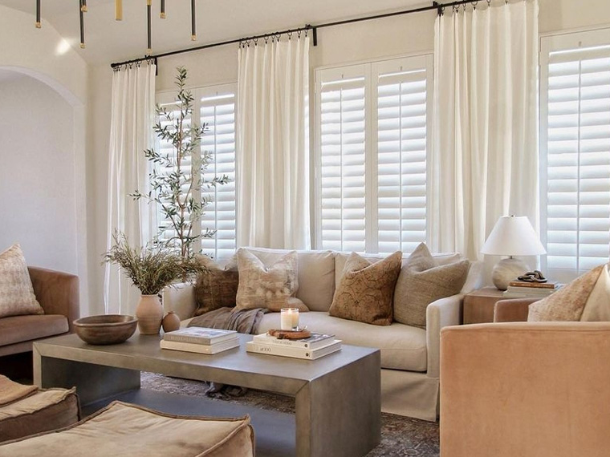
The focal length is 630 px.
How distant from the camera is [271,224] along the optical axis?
5134mm

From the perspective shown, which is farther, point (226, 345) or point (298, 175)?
point (298, 175)

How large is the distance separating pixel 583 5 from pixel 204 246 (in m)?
3.50

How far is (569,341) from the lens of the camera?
2092mm

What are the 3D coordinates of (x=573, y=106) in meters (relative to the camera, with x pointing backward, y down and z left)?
(-4.05, -0.78, -1.71)

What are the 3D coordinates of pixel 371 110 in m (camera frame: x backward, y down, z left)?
(-4.76, -0.90, -0.50)

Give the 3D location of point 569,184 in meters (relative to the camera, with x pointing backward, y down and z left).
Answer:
(-4.07, -0.28, -1.69)

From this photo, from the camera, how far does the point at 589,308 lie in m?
2.28

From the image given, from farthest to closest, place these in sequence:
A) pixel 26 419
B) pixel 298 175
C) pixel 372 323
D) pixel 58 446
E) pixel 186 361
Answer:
pixel 298 175 → pixel 372 323 → pixel 186 361 → pixel 26 419 → pixel 58 446

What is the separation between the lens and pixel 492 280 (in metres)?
4.05

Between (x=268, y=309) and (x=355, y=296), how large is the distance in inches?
25.8

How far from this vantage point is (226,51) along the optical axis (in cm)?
549

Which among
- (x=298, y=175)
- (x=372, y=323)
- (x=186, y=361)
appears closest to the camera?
(x=186, y=361)

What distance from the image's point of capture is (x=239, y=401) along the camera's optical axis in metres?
3.79

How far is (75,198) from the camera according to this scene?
21.7 ft

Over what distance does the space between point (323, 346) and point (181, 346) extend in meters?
0.68

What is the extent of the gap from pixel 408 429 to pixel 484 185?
5.76ft

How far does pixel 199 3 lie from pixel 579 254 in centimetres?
345

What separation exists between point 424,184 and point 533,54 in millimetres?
1117

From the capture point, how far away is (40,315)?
4272 millimetres

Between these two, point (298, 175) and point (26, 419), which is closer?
point (26, 419)

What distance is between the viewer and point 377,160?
474cm

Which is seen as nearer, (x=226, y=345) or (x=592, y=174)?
(x=226, y=345)
